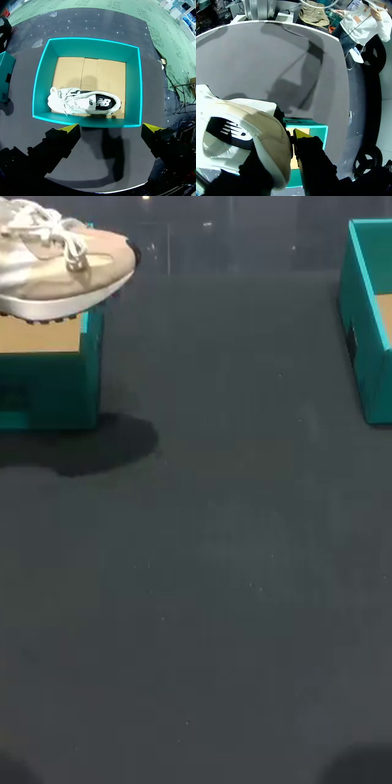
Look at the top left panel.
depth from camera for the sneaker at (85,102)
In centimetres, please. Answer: 28.8 centimetres
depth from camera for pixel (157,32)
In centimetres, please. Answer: 140.7 centimetres
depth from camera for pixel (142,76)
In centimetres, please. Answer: 41.3 centimetres
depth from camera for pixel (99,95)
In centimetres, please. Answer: 32.3 centimetres
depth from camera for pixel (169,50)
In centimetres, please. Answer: 137.9 centimetres
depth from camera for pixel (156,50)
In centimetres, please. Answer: 131.5 centimetres
